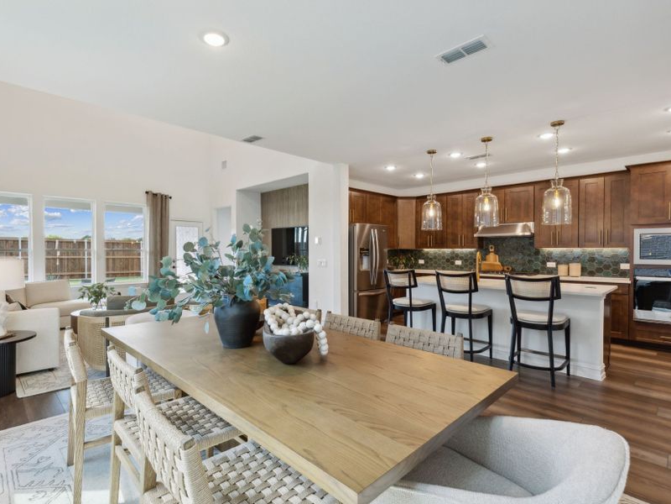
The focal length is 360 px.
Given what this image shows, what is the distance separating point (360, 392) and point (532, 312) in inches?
127

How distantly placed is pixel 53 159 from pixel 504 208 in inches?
316

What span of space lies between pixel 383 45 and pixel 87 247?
23.1 feet

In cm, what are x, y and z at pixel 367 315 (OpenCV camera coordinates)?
(50, 100, 571)

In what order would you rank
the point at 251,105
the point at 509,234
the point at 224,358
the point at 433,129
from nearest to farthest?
the point at 224,358, the point at 251,105, the point at 433,129, the point at 509,234

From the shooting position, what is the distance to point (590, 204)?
5384 mm

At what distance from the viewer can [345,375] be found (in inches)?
55.7

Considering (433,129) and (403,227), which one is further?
(403,227)

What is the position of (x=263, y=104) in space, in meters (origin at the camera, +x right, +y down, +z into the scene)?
(-0.62, -1.26, 3.04)

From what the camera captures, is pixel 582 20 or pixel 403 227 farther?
pixel 403 227

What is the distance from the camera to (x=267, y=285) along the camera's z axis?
1754 millimetres

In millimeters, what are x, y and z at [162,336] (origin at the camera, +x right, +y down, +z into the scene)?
(-994, 483, 2003)

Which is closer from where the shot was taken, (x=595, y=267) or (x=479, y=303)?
(x=479, y=303)

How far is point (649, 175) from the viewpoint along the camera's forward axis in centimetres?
480

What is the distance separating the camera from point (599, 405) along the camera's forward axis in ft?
10.0

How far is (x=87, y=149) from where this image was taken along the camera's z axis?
22.0 ft

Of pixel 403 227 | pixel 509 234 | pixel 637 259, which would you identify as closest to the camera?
pixel 637 259

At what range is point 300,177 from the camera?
20.1 ft

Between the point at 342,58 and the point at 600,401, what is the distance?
11.2 ft

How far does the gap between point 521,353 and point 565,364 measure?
50 cm

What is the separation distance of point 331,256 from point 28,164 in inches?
222

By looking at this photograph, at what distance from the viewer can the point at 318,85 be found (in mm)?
2688

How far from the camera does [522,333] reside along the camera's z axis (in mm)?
4089
